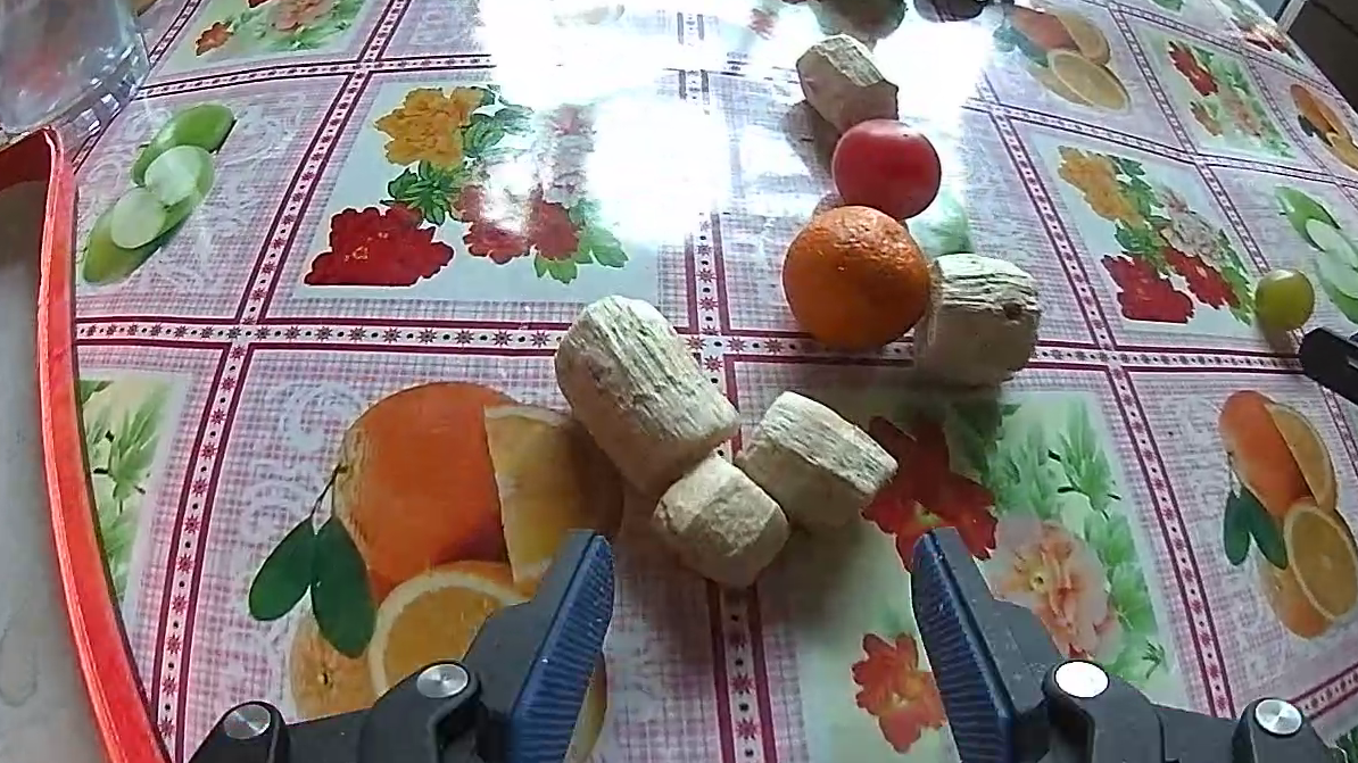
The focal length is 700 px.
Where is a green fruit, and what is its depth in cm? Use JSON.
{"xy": [1285, 298], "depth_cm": 22.0}
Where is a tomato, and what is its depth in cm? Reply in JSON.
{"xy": [887, 169], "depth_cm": 19.3}
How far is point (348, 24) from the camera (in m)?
0.23
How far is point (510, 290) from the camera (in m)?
0.17
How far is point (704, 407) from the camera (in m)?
0.14
